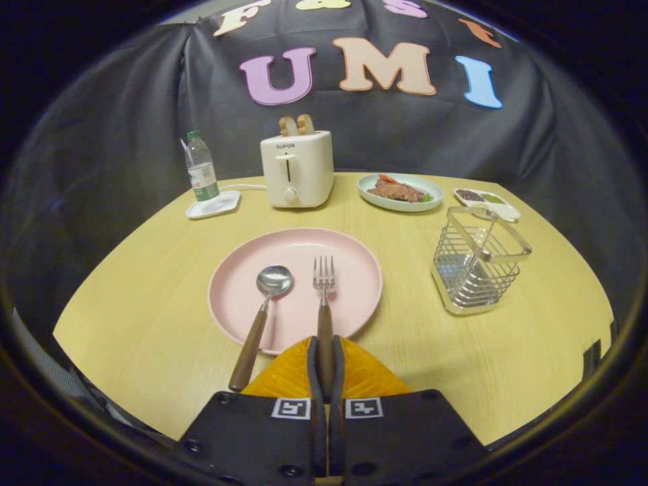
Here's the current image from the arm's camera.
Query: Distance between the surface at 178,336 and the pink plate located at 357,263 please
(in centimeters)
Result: 25.4 cm
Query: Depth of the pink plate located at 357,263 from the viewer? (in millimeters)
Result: 289 mm
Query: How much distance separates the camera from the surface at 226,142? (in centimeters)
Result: 77.0 cm
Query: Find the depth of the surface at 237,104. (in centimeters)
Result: 66.3 cm
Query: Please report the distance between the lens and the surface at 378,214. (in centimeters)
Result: 44.4 cm
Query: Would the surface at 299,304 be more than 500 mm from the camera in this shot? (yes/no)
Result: no
